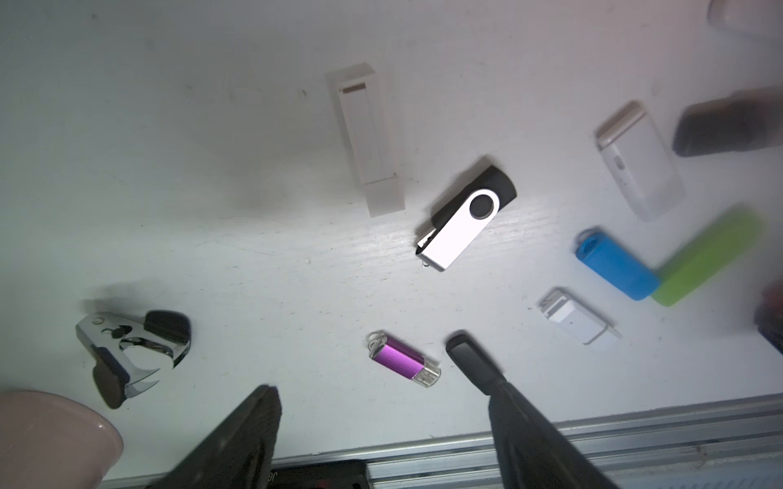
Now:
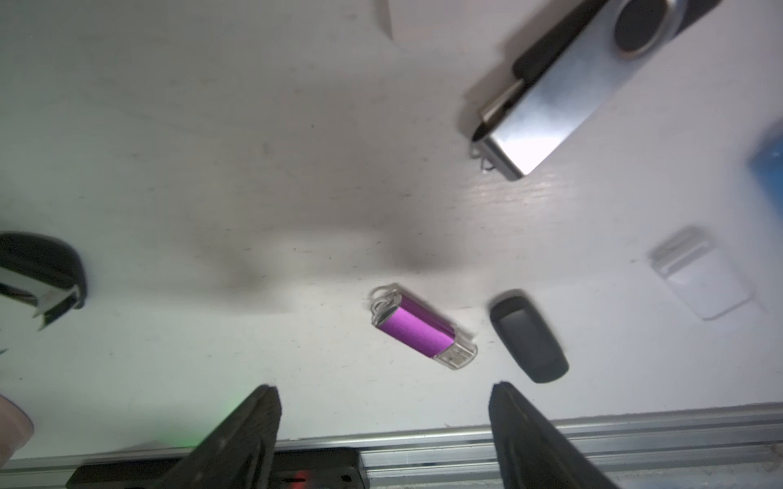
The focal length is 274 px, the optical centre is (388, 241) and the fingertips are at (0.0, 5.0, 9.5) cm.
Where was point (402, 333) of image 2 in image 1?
[389, 362]
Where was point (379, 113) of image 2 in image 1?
[367, 241]
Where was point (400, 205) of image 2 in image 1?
[381, 284]
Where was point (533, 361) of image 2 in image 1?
[479, 378]
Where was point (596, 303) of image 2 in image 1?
[515, 336]
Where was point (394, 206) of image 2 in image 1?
[378, 285]
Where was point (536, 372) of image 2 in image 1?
[483, 386]
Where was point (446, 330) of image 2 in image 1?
[418, 359]
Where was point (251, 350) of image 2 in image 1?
[288, 380]
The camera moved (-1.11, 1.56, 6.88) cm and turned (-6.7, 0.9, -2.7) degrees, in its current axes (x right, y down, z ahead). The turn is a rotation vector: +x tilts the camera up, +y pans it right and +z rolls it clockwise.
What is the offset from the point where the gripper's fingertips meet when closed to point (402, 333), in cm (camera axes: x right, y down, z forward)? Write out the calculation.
In image 1: (389, 362)
Lens distortion: small
Corrected for the turn = (389, 362) rotated by (6.7, -0.9, 2.7) degrees = (380, 325)
Disparity in x = 380 - 402 = -22 px
Pixels from centre = 380 - 388 = -8 px
Depth = (focal length × move right - pixels from centre × move ahead) / disparity = (274 × (-1.11) - (-8) × 6.88) / (-22) = (-304.14 - (-55.04)) / (-22) = -249.1 / (-22) = 11.3 cm
Right of the camera ≈ 0.6 cm
Down from the camera ≈ 3.5 cm
From the fingertips = (right, down, depth) - fingertips = (0.6, 3.5, 11.3) - (0.0, 5.0, 9.5) = (0.6, -1.5, 1.8) cm
Is that point where the fingertips would close? no
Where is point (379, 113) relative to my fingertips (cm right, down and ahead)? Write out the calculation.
In image 1: (367, 241)
Lens distortion: small, but non-square pixels can throw off triangulation
Estimated depth ≈ 7.6 cm
Right of the camera ≈ -0.3 cm
Down from the camera ≈ -3.3 cm
From the fingertips = (right, down, depth) - fingertips = (-0.3, -3.3, 7.6) - (0.0, 5.0, 9.5) = (-0.3, -8.3, -1.9) cm
Is that point where the fingertips would close? no
